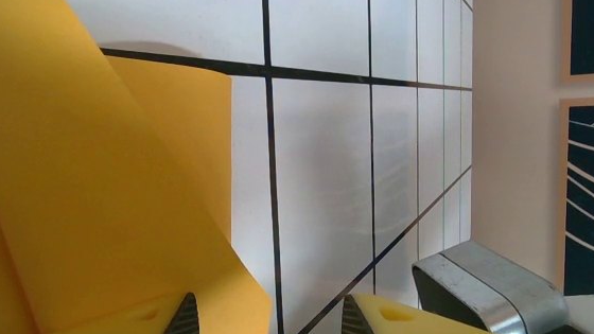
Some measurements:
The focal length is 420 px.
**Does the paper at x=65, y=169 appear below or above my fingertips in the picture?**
The paper at x=65, y=169 appears above the fingertips in the picture.

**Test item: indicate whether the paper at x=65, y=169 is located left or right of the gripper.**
Easy: left.

